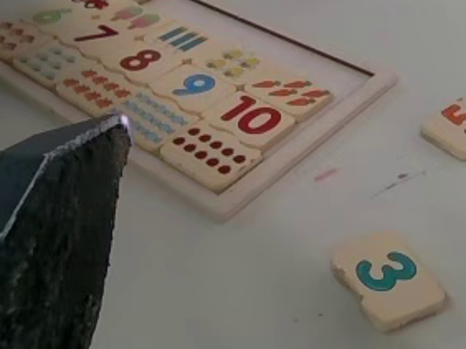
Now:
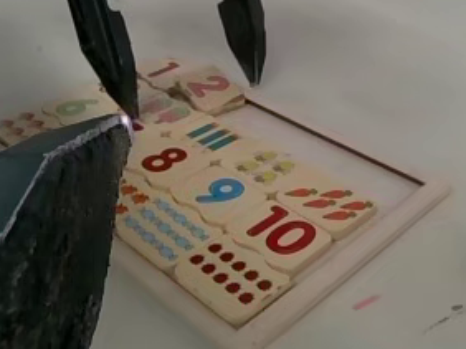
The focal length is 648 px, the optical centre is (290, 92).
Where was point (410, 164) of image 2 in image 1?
[361, 58]
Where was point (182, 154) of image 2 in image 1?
[156, 55]
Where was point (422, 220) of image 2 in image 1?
[372, 105]
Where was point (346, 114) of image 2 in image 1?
[302, 18]
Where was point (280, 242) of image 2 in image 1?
[250, 125]
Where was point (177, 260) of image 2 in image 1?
[162, 142]
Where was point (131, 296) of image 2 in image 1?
[123, 175]
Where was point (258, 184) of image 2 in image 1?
[227, 78]
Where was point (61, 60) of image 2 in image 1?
out of view
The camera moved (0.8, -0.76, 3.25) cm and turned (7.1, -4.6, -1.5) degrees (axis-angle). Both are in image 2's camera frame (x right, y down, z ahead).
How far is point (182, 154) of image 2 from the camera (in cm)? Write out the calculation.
Same point in image 1: (156, 55)
Lens distortion: small
Corrected for the turn = (156, 55) rotated by (-7.1, 4.6, 1.5) degrees = (209, 133)
Parallax in x = 209 - 182 = 27 px
Pixels from centre = 209 - 290 = -81 px
Depth = (focal length * move right - pixels from centre * move ahead) / parallax = (648 * 0.8 - (-81) * 3.25) / 27 = (518.4 - (-263.25)) / 27 = 781.65 / 27 = 28.9 cm
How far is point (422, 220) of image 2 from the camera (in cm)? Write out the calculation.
Same point in image 1: (372, 105)
Lens distortion: small
Corrected for the turn = (372, 105) rotated by (-7.1, 4.6, 1.5) degrees = (425, 190)
Parallax in y = 190 - 220 = -30 px
Pixels from centre = 190 - 92 = 98 px
Depth = (focal length * move down - pixels from centre * move ahead) / parallax = (648 * (-0.76) - 98 * 3.25) / (-30) = (-492.48 - 318.5) / (-30) = -810.98 / (-30) = 27.0 cm
